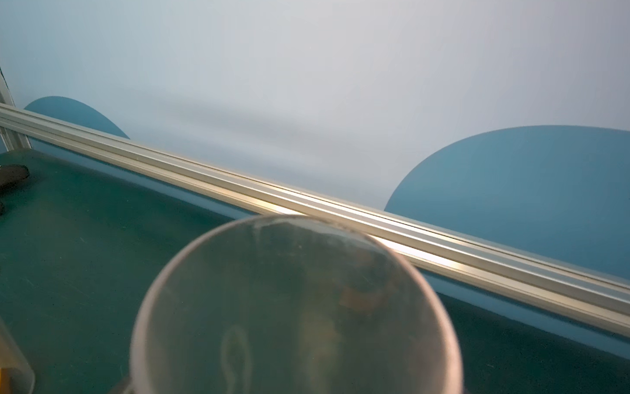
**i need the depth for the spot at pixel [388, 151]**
319 mm.

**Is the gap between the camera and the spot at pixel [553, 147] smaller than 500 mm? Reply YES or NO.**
YES.

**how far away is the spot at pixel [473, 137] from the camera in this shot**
288 mm.

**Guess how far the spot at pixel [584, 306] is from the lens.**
268 mm.

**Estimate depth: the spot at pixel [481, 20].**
250 mm.

